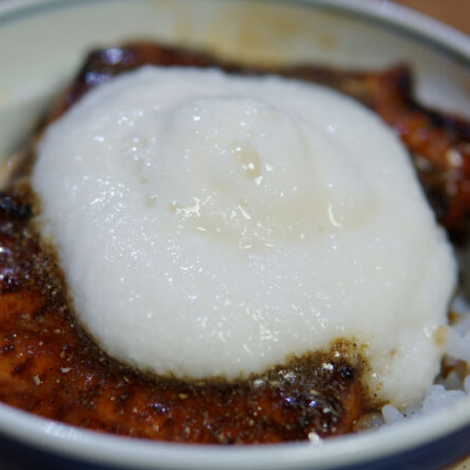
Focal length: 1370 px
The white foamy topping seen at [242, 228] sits 0.217 m from the camera.
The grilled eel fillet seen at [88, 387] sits 0.208 m from the camera.
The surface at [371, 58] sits 0.273 m from the camera.
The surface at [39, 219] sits 0.229 m from the camera.
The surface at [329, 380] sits 0.211 m from the camera.
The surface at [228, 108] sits 0.225 m from the camera.
